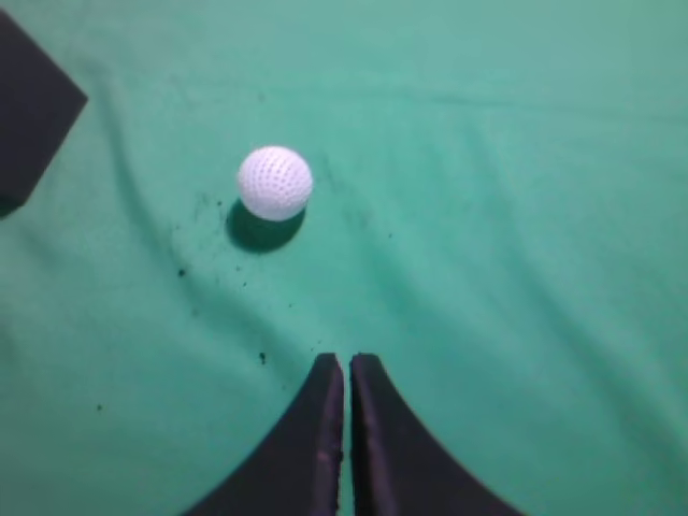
[INFO] the cube at column 32, row 101 fingertip range: 28 centimetres
[INFO] the ball at column 275, row 183 distance along gripper axis: 16 centimetres
[INFO] the ball at column 275, row 183 L-R distance from jaws: 3 centimetres to the left
